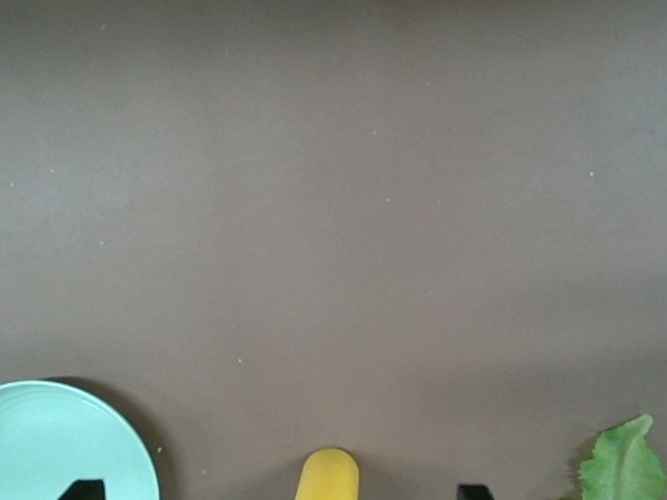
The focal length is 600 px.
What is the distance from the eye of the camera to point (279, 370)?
490mm

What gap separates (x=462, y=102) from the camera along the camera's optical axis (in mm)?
473

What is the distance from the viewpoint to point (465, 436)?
0.48m

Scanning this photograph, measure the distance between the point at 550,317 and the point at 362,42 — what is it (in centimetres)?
26.4

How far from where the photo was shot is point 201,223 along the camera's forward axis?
1.597ft

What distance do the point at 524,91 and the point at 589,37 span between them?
0.06 m

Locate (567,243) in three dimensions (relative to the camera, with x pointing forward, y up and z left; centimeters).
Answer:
(47.4, 0.5, -18.5)

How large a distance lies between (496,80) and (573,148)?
0.08m

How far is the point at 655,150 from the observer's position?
46.7cm

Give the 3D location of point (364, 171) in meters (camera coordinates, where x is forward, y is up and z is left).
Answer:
(0.479, 0.062, -0.024)

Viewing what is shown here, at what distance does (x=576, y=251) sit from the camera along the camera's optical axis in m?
0.47

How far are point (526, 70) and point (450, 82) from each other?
0.192ft

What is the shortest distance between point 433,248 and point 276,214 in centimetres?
12.9

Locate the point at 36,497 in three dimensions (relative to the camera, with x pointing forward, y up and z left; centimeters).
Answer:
(50.0, -21.5, 25.8)

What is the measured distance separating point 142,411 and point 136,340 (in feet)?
0.20

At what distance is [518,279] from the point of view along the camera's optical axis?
1.565ft

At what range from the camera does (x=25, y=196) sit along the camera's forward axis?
493mm

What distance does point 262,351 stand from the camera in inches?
19.28
